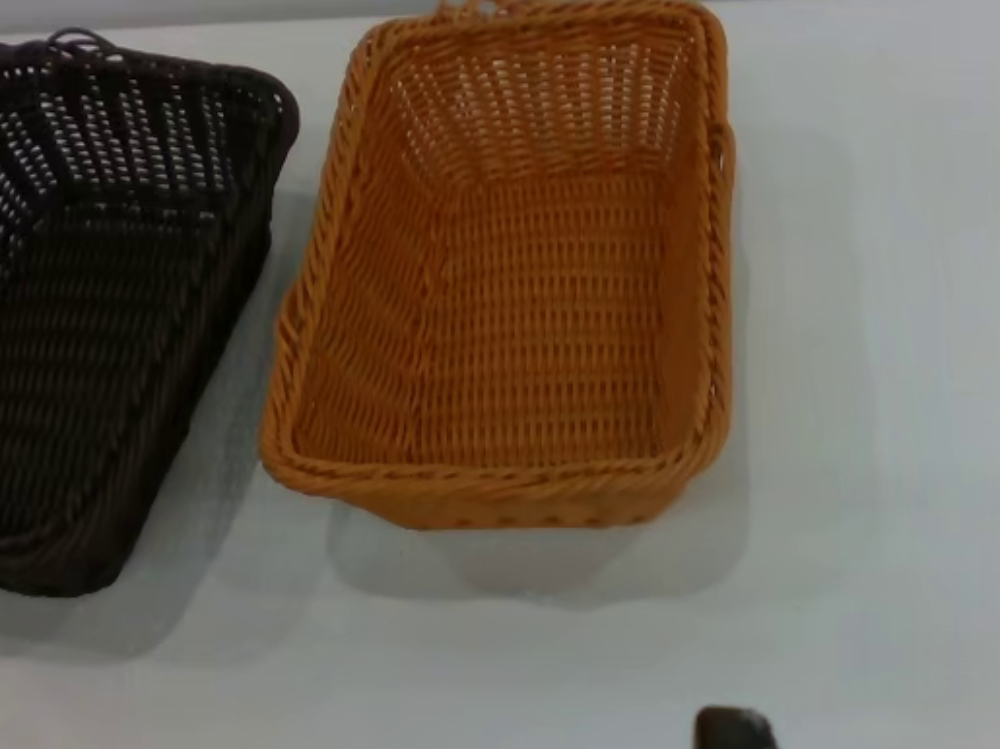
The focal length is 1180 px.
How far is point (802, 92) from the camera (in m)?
0.662
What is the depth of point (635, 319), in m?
0.587
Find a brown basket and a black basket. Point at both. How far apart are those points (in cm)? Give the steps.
Brown basket: pixel (511, 262), depth ≈ 61.7 cm
Black basket: pixel (105, 286), depth ≈ 64.4 cm
Offset in the image plane ≈ 22.1 cm
Depth offset = 64.4 - 61.7 = 2.7 cm
Distance = √(offset in the image plane² + depth offset²) = √(22.1² + 2.7²) = 22.3 cm
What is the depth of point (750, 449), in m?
0.547
